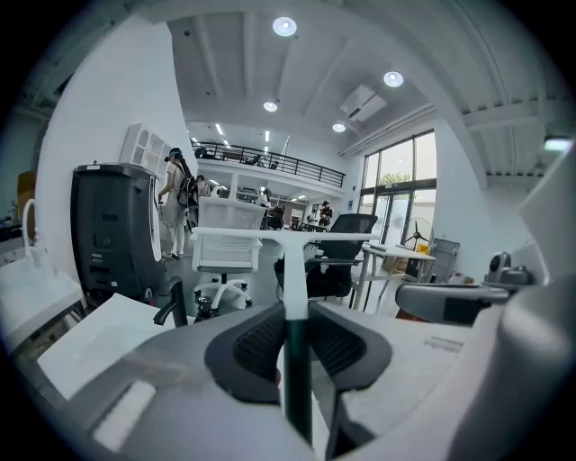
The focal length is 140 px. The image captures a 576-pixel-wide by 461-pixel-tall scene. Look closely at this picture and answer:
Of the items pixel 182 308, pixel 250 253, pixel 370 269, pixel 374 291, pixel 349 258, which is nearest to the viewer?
pixel 182 308

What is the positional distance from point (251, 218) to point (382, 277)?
133.9 centimetres

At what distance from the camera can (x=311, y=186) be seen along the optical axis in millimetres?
5735

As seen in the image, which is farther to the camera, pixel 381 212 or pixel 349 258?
pixel 381 212

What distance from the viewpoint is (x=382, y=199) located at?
168.76 inches

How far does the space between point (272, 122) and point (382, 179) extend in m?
4.920

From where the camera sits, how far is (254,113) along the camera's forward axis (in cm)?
440.4

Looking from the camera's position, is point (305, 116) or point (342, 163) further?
point (342, 163)

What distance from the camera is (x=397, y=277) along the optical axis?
1254 millimetres

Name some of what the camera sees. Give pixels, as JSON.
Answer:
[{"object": "squeegee", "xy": [292, 269]}]

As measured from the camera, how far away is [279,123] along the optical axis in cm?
474.0

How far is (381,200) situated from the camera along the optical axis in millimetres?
4336

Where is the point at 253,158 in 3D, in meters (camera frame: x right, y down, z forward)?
(-1.564, -3.260, 5.487)

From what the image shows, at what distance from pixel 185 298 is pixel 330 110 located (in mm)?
6393

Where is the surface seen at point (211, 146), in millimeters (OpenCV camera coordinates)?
(-3593, -3996, 5173)

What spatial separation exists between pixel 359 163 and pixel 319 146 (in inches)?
75.17

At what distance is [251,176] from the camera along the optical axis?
17.461 feet

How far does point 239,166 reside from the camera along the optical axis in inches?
199.22
